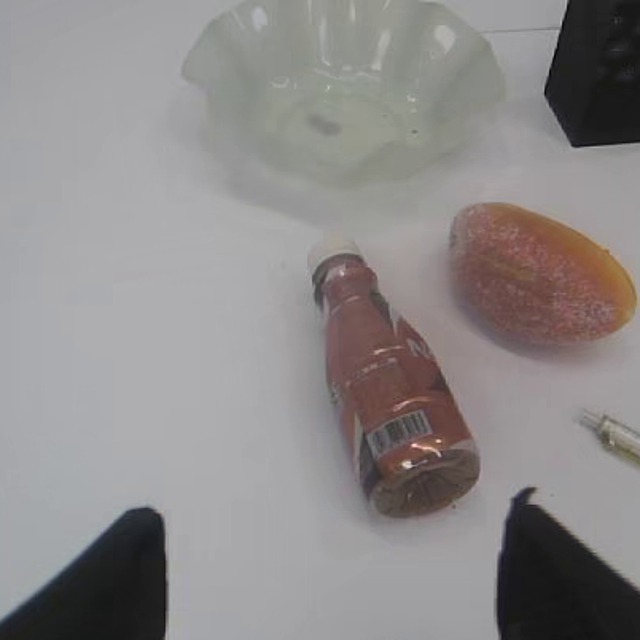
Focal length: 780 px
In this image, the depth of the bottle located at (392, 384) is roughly 36.8 centimetres.
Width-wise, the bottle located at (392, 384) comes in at 5.4 centimetres.
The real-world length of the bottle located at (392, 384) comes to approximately 15.1 centimetres.
